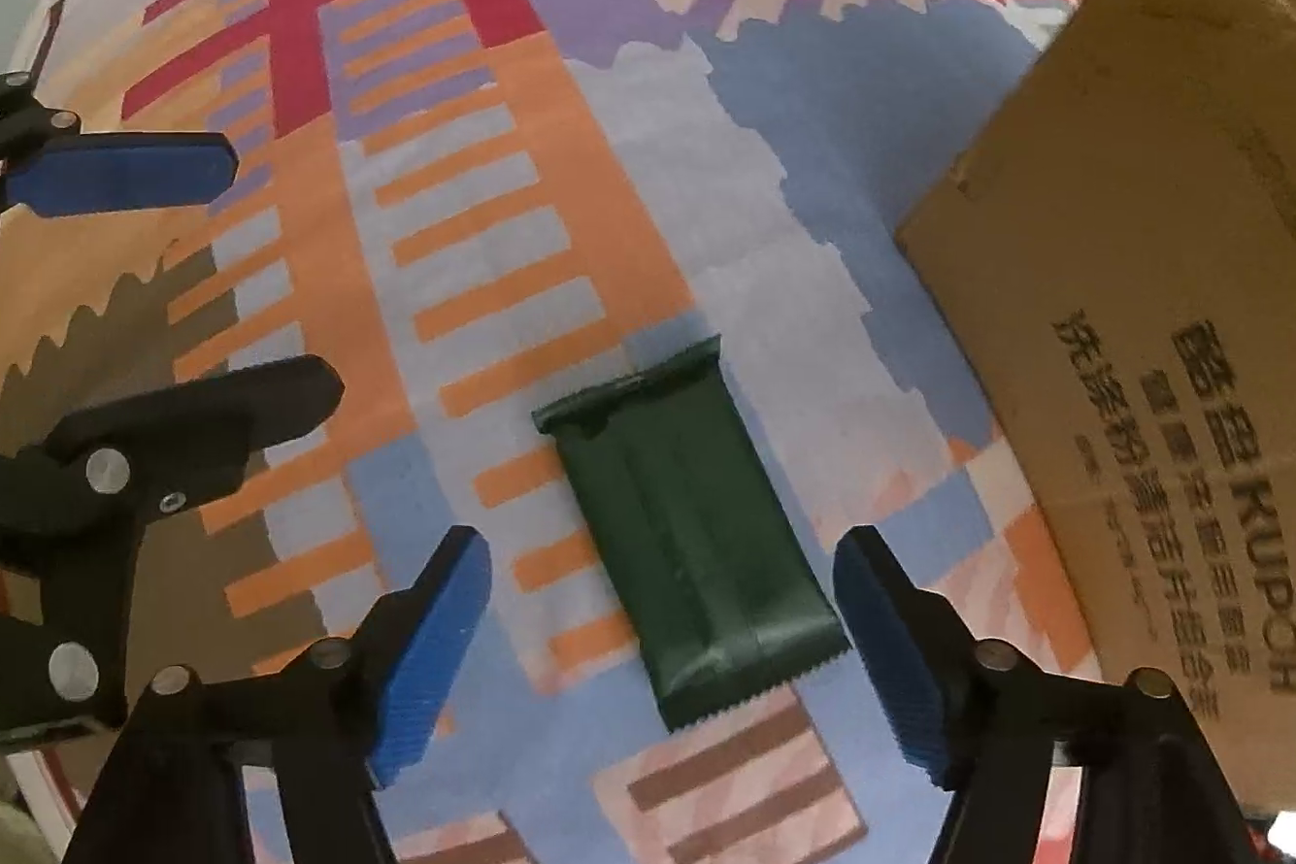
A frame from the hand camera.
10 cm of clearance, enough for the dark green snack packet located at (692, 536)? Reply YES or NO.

YES

